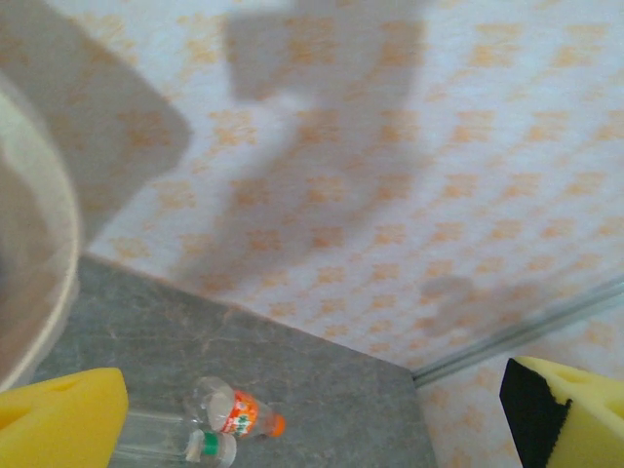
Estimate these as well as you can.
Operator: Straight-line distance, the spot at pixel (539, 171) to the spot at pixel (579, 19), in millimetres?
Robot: They're about 196 mm apart.
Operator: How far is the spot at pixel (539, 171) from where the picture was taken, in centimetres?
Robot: Maybe 51.7 cm.
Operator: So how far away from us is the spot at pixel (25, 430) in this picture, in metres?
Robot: Maybe 0.065 m.
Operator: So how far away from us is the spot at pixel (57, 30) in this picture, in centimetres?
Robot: Maybe 33.5 cm.
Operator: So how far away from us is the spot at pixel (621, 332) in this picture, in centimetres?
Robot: 72.9 cm, roughly.
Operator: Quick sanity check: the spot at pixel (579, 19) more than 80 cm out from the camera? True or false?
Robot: false
